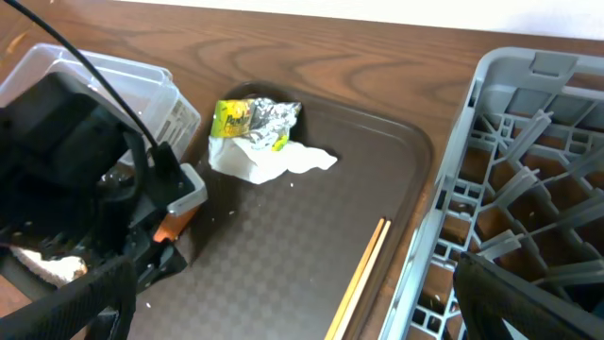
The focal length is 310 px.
Compute the depth of the spot at (25, 302) in camera coordinates. -> 42.8 centimeters
Say the depth of the spot at (50, 274). -> 42.6 centimeters
distance camera the spot at (470, 197) -> 30.6 centimeters
depth from camera for the spot at (428, 113) -> 37.2 centimeters
Looking at this photo, is the spot at (435, 310) farther from the camera than the spot at (240, 182)? True or false? -> false
